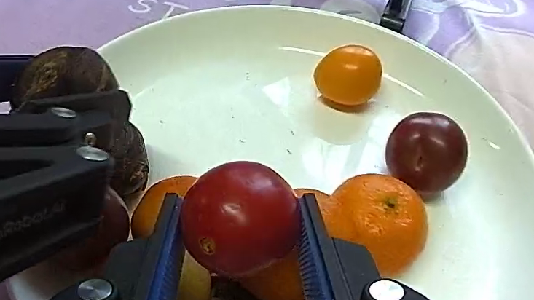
Question: A lid slides in horizontally and hides the passion fruit near 64,75 only after hiding the red tomato near 240,217. From which side of the image does it enter: right or left?
Answer: right

Question: A curtain drawn sideways across the camera's view hides the passion fruit near 64,75 sooner than the red tomato near 240,217. Was it drawn from the right or left?
Answer: left

Question: Would the passion fruit near 64,75 take up less of the picture if it were relocated to the red tomato near 240,217's position?
Answer: no

Question: Treating the image as a 2D array with row 0 at the bottom, is the passion fruit near 64,75 in a higher-numbered row than the red tomato near 240,217?
Answer: yes

